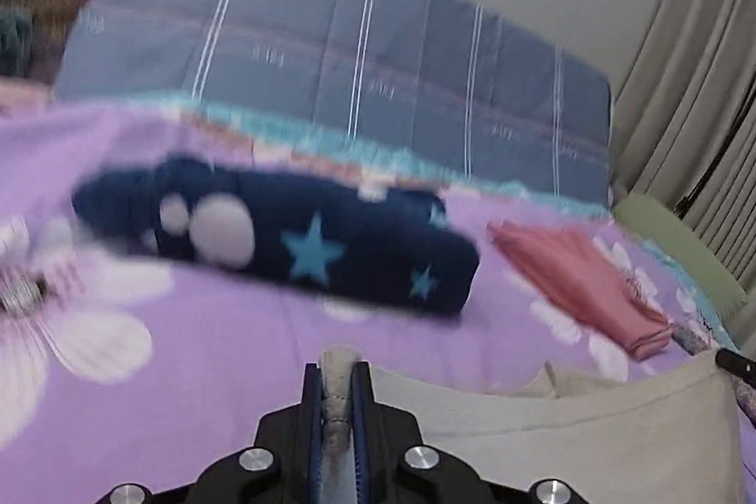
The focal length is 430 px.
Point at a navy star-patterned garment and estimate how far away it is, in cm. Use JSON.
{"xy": [281, 227], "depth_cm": 35.0}
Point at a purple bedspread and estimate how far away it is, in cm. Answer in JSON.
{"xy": [8, 420], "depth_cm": 18.2}
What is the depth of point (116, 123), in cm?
46.2
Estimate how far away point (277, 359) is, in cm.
27.8
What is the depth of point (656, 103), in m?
1.196
